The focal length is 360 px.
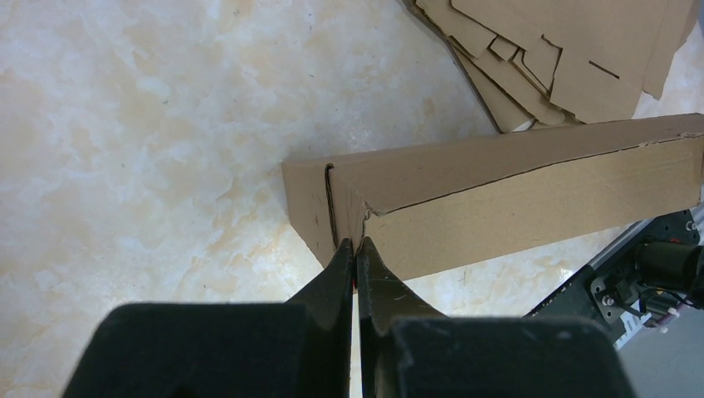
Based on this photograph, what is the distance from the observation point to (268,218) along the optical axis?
1.101 feet

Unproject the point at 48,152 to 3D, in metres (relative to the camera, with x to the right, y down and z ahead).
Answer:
(-0.246, -0.037, 0.282)

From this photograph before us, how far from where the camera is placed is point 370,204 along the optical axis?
147mm

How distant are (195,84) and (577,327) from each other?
34.0 cm

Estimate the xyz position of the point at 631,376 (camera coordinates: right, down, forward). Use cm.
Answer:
(37.5, 24.3, 48.6)

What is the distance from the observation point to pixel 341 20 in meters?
0.34

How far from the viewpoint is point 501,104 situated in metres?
0.40

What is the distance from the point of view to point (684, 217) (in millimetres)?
491

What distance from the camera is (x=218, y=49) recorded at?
314mm

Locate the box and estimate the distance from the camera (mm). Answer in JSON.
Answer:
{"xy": [498, 199], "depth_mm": 177}

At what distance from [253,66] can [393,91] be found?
13.7cm

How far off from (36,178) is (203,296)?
0.527 ft

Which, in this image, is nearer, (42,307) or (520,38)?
(42,307)

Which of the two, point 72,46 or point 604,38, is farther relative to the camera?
point 604,38

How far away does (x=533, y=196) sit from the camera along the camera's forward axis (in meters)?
0.18

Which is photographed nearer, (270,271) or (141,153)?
(141,153)

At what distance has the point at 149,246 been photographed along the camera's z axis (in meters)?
0.31

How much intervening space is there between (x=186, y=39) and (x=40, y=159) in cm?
15.1
